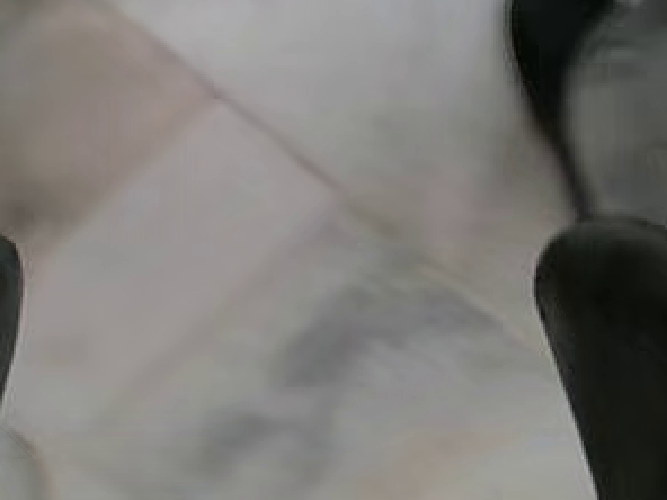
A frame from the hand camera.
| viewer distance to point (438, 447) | 64 cm |
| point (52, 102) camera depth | 63 cm |
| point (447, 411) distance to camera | 63 cm |
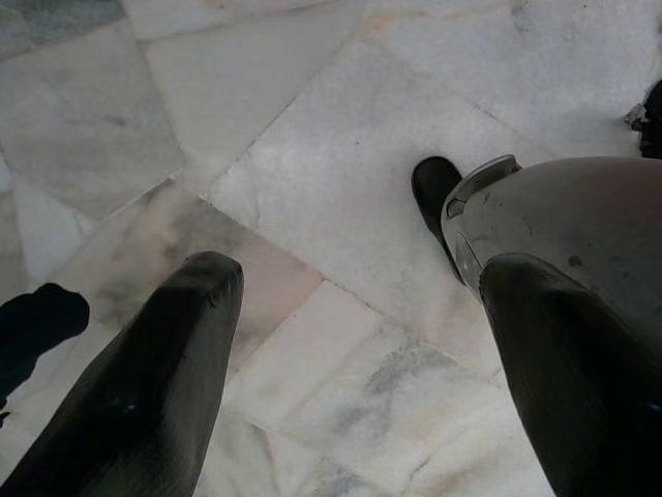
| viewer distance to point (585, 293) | 7 cm |
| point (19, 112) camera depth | 67 cm |
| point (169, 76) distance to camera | 61 cm |
